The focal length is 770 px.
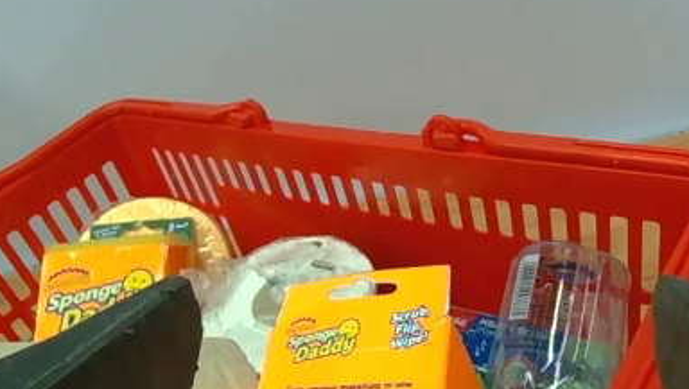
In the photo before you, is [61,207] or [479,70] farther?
[479,70]

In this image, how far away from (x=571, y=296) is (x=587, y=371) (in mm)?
36

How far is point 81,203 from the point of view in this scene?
577 millimetres

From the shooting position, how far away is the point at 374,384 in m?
0.255

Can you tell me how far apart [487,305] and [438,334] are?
0.195m

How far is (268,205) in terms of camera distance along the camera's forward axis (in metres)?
0.520

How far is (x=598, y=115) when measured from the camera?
30.65 inches

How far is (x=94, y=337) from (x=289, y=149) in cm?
38.5

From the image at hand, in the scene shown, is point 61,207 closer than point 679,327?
No

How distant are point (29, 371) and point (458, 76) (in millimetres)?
702

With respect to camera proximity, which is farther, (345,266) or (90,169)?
(90,169)

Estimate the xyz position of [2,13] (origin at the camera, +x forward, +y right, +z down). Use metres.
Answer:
(0.776, -0.326, -0.174)

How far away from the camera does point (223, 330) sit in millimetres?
418

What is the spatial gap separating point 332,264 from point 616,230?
5.96 inches

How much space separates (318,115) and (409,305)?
560 millimetres

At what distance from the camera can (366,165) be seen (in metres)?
0.464

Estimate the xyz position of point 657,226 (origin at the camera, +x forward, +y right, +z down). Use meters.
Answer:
(0.354, 0.150, 0.015)

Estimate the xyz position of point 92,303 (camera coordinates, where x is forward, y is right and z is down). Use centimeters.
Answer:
(43.2, -13.5, 5.9)

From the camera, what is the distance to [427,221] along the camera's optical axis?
0.454 m

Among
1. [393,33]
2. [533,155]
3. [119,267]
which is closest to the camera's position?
[533,155]

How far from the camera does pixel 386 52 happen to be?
76.1 centimetres

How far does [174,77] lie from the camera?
0.799 m

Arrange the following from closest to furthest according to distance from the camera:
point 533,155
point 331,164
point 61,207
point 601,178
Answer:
point 601,178, point 533,155, point 331,164, point 61,207
